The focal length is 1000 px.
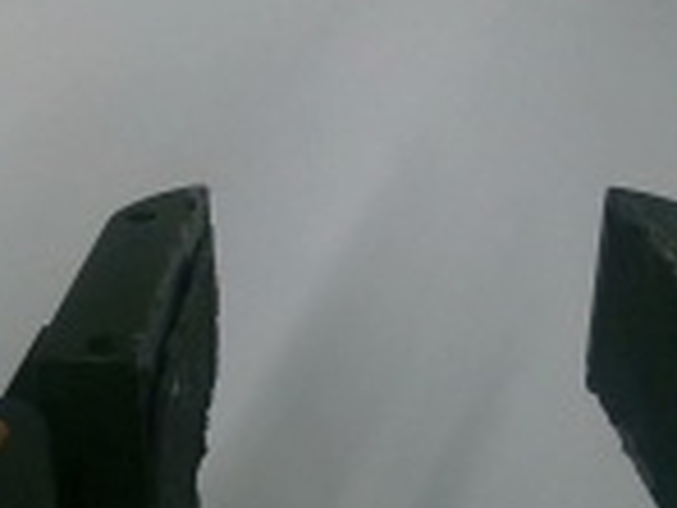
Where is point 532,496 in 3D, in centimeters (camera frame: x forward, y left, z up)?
(17.8, -3.4, -4.3)

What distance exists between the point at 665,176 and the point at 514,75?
0.039 m

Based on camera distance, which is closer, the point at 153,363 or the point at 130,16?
the point at 153,363

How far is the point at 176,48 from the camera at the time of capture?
0.215 m

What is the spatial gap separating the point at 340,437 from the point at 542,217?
6.2 centimetres

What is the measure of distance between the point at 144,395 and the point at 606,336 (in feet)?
0.156

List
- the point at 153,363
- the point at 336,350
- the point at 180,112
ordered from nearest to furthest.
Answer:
the point at 153,363, the point at 336,350, the point at 180,112

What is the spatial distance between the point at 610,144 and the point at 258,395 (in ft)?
0.304

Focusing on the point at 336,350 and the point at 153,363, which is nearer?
the point at 153,363

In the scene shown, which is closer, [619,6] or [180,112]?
[180,112]

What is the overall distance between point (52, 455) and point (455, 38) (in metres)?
0.172

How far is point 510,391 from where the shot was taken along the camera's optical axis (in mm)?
186

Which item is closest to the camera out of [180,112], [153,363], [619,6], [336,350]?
[153,363]

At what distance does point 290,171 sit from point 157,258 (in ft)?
0.384

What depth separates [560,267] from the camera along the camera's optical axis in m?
0.199

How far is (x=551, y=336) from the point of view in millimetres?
192

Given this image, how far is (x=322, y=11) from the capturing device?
0.222m

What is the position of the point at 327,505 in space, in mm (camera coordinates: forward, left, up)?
(175, 2, -44)

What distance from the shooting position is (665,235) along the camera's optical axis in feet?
0.292

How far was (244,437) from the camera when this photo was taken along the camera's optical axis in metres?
0.179

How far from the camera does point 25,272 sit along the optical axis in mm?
190

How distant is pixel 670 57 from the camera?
223 millimetres

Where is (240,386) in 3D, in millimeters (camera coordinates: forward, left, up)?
(183, 18, -24)
